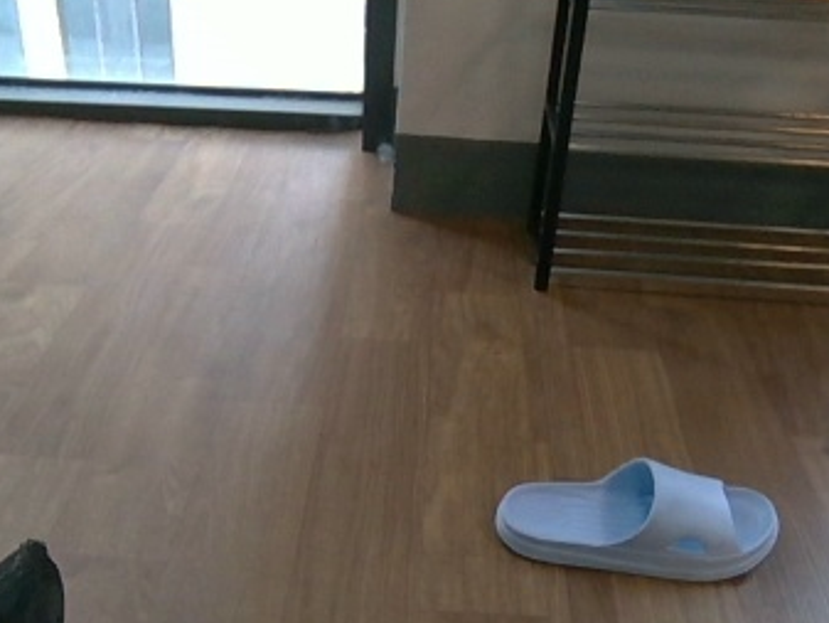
### If the pale blue slide sandal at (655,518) swapped spots with whatever lies at the centre of the frame, would the pale blue slide sandal head right or left?
1) right
2) left
2)

### After the wrist spins the camera 360 degrees about its viewing axis, where does the pale blue slide sandal appear, right or left?
1) right
2) left
1)

